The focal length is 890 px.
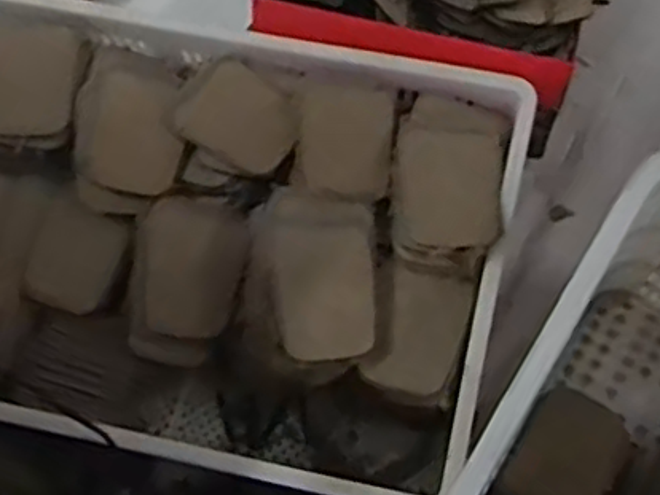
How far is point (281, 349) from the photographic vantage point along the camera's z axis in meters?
0.774

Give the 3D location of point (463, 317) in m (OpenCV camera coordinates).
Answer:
(0.119, 0.062, 0.788)

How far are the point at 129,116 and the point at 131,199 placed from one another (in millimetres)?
83

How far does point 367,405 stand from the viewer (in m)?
0.938

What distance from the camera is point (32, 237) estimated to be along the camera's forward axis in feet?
3.066

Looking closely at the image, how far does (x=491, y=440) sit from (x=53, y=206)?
538 mm

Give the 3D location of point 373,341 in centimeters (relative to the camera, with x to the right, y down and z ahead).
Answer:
(3.9, 8.2, 77.6)

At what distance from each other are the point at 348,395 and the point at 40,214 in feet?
1.210

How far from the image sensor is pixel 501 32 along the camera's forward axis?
90.1 centimetres

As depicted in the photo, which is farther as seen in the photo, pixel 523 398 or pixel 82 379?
pixel 82 379

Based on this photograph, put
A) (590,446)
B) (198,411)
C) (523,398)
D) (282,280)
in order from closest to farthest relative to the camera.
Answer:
(523,398), (282,280), (590,446), (198,411)

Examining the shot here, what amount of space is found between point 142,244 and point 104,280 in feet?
0.202

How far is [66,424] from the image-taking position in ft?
2.548

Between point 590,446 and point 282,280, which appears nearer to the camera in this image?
point 282,280

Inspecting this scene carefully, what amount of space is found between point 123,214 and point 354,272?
0.846 ft

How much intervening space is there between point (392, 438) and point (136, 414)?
0.876ft

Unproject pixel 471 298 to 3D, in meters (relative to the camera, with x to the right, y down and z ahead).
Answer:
(0.127, 0.046, 0.792)

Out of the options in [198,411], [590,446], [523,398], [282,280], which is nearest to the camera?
[523,398]

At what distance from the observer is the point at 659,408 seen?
0.914 meters

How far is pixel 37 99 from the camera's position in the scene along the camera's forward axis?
90.5cm

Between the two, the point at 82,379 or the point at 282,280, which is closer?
the point at 282,280

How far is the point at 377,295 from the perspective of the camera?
81.1 centimetres

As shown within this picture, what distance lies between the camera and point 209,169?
891 millimetres
